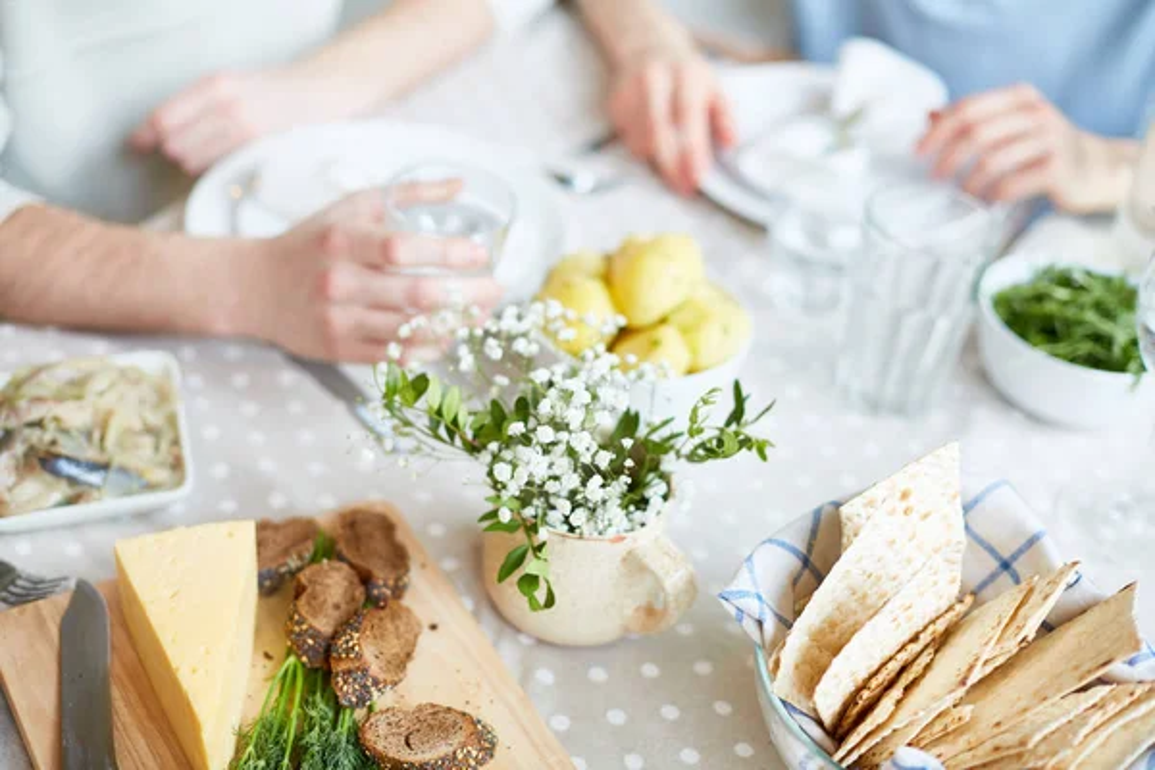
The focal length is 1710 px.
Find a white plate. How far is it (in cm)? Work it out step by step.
Pixel: (366, 166)
Endpoints: (201, 178), (559, 205)
Size in pixels = √((559 - 201)² + (205 - 178)²) = 359 px
True size ≈ 26.0 cm
Distance from the camera = focal length · true size / size in pixels = 1710 · 26.0 / 359 = 123.8 cm
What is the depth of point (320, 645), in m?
0.904
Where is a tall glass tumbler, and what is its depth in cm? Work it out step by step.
Pixel: (913, 295)
Endpoints: (878, 410), (944, 187)
Size in pixels = √((944 - 878)² + (410 - 187)²) = 233 px
True size ≈ 15.3 cm
Distance from the camera = focal length · true size / size in pixels = 1710 · 15.3 / 233 = 112.3 cm
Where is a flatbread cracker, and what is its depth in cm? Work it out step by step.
Pixel: (874, 568)
Endpoints: (778, 695), (957, 447)
Size in pixels = √((957 - 778)² + (695 - 447)²) = 306 px
True size ≈ 15.9 cm
Distance from the camera = focal length · true size / size in pixels = 1710 · 15.9 / 306 = 88.9 cm
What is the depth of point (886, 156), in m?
1.349
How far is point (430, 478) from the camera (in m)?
1.057
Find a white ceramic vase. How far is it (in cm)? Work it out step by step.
Pixel: (595, 586)
Endpoints: (486, 588), (695, 584)
Size in pixels = √((695 - 486)² + (588 - 584)²) = 209 px
True size ≈ 11.2 cm
Distance from the camera = focal length · true size / size in pixels = 1710 · 11.2 / 209 = 91.6 cm
